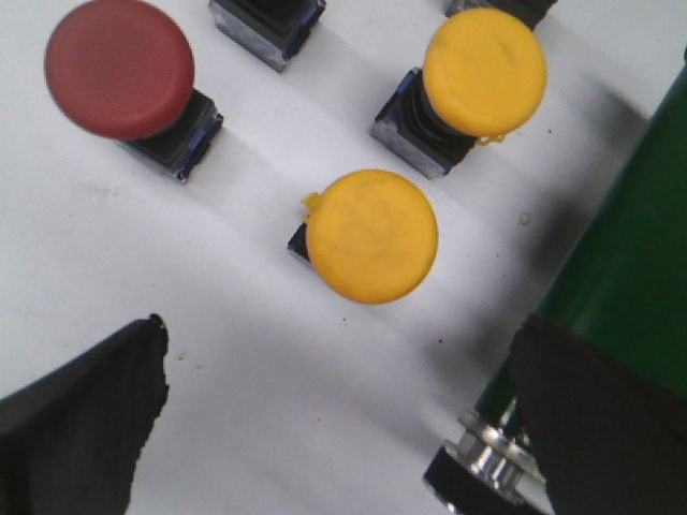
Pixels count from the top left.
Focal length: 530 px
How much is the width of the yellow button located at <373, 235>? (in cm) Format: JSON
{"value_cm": 4}
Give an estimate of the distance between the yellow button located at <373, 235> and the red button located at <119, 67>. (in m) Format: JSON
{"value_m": 0.08}
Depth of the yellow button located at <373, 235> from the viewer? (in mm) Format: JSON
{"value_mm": 151}
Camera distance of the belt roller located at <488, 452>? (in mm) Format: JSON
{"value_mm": 157}
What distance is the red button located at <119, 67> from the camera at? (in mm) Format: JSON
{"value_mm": 141}
